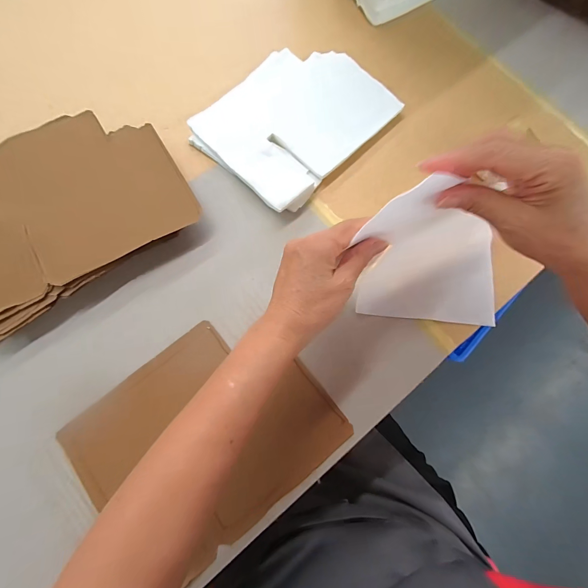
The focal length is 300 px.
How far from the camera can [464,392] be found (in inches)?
42.52

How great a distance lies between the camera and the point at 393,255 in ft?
1.147

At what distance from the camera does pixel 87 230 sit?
0.333 m

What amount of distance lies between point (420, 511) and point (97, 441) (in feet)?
1.281

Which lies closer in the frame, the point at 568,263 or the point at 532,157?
the point at 532,157

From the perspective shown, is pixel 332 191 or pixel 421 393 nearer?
pixel 332 191

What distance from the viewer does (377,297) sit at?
350 millimetres

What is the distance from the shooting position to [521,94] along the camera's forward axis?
44.0cm

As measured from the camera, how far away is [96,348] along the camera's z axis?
33.1cm

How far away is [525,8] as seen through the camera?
1.606 feet

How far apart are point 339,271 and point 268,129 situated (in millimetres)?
251

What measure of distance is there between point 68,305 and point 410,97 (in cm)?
52.5

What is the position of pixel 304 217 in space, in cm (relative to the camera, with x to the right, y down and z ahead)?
(1.2, -9.7, 37.8)

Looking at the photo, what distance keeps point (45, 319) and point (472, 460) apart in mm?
1247

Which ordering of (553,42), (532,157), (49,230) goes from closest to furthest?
(532,157), (49,230), (553,42)

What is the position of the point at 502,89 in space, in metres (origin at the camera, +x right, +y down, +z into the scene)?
(0.300, -0.294, 0.440)

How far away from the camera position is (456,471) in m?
1.031

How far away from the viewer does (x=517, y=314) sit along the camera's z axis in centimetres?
111.2

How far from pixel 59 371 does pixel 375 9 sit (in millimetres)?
648

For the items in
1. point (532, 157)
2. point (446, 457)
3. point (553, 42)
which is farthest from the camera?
point (446, 457)

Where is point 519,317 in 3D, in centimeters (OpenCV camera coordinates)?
(82.5, 8.8, 110.7)

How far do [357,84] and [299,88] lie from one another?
8.0 cm

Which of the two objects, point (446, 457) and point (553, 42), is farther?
point (446, 457)
